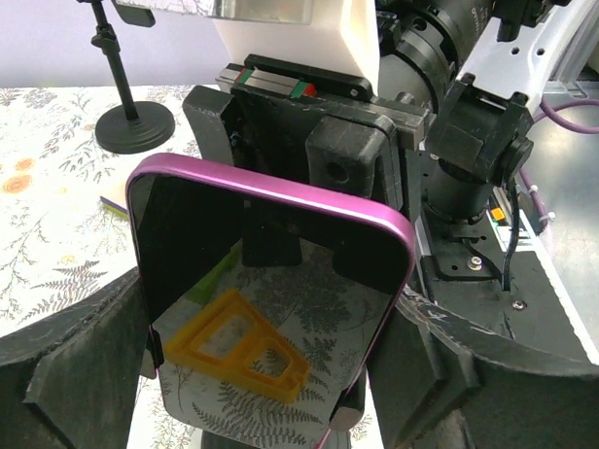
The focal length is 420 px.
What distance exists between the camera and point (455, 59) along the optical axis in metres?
0.184

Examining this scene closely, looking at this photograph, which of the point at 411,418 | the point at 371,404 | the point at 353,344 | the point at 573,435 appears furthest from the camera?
the point at 371,404

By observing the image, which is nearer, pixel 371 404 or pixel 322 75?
pixel 322 75

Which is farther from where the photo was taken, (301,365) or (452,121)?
(452,121)

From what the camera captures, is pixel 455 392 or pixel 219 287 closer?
pixel 455 392

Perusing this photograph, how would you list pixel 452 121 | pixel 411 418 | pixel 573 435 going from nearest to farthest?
pixel 573 435 < pixel 411 418 < pixel 452 121

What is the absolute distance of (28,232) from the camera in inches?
17.94

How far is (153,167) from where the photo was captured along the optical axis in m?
0.093

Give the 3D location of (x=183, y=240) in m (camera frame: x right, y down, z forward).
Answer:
(-0.030, 0.004, 0.107)

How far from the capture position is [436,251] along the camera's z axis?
0.442 metres

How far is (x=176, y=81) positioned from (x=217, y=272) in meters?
0.669

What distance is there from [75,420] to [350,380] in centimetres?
8.0

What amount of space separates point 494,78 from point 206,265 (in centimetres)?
34.4

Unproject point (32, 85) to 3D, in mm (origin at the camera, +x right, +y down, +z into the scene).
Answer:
(-468, -245, 696)

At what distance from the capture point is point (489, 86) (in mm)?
366

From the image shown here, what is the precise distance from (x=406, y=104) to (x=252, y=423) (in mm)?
121

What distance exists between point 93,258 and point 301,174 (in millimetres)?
356

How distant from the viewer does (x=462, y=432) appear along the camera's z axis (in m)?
0.072

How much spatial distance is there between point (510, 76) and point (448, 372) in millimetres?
353

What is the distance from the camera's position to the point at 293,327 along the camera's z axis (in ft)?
0.395

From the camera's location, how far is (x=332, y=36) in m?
0.119

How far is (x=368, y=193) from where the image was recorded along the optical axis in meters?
0.126

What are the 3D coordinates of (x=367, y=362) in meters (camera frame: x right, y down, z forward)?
(0.021, 0.044, 0.133)
